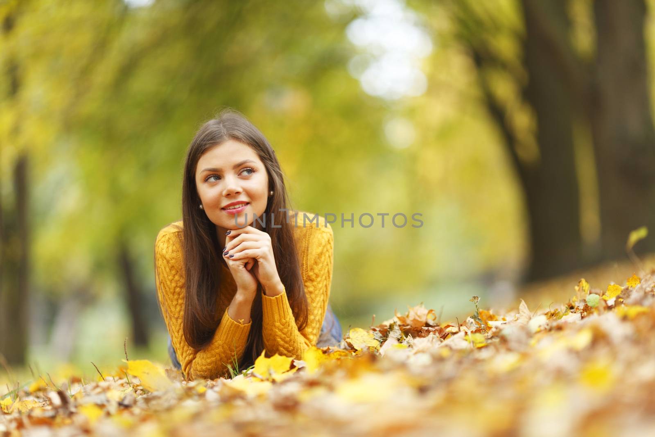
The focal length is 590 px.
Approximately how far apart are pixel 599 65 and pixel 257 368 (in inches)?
244

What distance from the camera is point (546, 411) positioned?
942 millimetres

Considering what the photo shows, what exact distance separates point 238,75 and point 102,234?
10.4ft

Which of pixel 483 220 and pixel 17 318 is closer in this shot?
pixel 17 318

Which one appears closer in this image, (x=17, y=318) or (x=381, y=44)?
(x=17, y=318)

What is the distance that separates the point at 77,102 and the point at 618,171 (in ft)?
20.2

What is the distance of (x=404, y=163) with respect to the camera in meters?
12.1

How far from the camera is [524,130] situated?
959 cm

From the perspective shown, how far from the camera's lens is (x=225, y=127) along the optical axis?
106 inches

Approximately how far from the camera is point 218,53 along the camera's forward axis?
311 inches

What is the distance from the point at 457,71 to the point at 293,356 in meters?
9.43

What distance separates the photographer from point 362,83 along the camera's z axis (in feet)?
33.5

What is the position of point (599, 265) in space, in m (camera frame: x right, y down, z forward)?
(3.25, 0.56, 7.00)

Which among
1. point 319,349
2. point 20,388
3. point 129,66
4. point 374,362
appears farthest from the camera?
point 129,66

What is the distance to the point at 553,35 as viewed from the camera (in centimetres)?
654

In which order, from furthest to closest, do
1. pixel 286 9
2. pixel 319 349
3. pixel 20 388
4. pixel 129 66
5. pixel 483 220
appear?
pixel 483 220, pixel 286 9, pixel 129 66, pixel 20 388, pixel 319 349

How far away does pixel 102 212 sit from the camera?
8.87 meters

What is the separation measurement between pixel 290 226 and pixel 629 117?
510 cm

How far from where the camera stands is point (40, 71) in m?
6.30

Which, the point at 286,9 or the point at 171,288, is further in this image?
the point at 286,9

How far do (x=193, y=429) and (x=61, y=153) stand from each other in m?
7.71

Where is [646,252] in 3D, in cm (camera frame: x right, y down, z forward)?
(344, 37, 632)

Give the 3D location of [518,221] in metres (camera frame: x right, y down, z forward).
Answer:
(4.26, 0.07, 13.07)
